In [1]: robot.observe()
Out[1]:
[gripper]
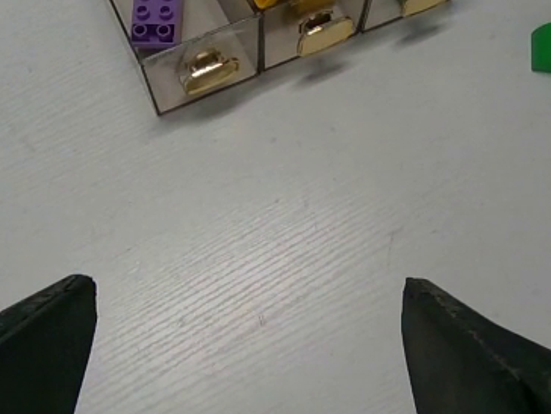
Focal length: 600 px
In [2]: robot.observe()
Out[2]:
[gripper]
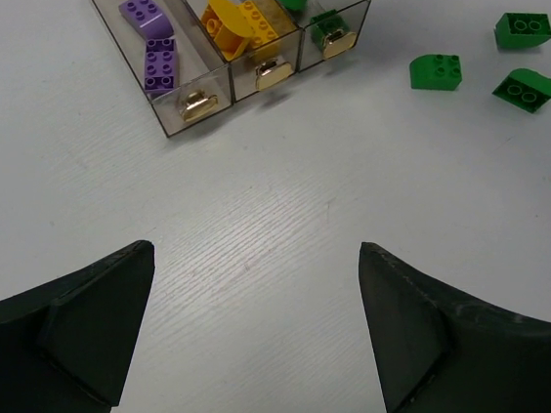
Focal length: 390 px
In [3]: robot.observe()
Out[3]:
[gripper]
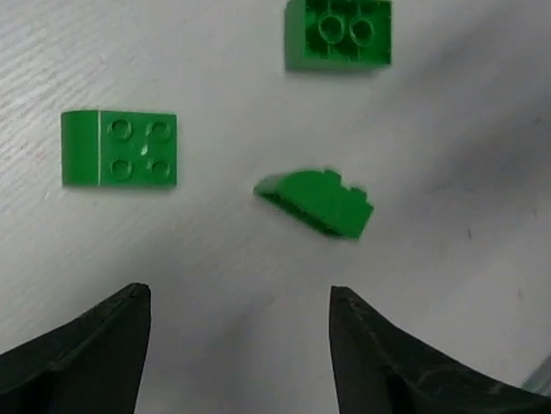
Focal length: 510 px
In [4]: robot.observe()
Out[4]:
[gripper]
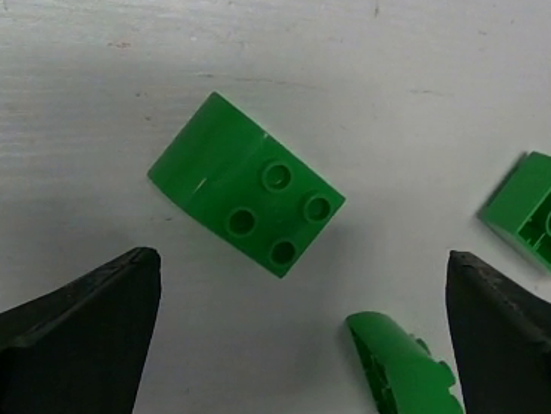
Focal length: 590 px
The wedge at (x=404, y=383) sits 7 inches from the camera.
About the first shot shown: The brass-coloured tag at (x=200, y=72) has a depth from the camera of 15 inches.
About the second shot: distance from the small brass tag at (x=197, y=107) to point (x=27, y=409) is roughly 13 inches
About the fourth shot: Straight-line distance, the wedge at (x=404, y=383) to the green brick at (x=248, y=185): 3 inches.
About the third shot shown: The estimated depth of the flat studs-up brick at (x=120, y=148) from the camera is 8 inches.
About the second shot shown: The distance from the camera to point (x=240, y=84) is 15 inches.
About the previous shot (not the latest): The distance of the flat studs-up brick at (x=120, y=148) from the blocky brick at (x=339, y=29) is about 5 inches.
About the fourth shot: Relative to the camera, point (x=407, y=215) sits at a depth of 8 inches.
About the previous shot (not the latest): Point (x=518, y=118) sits 12 inches from the camera.
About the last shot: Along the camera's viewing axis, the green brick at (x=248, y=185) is 6 inches out.
